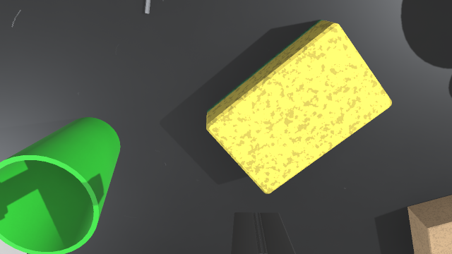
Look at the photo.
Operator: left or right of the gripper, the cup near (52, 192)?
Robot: left
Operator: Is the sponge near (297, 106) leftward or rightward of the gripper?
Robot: right
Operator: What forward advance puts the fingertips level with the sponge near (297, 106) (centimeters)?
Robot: roughly 11.6 centimeters
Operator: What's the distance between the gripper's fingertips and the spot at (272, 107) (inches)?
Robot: roughly 4.8 inches
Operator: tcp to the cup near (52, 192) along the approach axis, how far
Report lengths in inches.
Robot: roughly 4.4 inches
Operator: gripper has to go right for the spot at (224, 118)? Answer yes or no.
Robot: no
